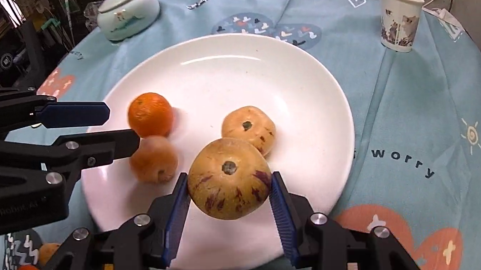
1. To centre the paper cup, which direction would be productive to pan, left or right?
Right.
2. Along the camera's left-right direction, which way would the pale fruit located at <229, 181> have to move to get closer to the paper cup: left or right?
Right.
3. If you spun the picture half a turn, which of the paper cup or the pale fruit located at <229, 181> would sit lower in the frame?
The paper cup.
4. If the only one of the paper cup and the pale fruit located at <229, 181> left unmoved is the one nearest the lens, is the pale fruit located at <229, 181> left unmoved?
Yes.
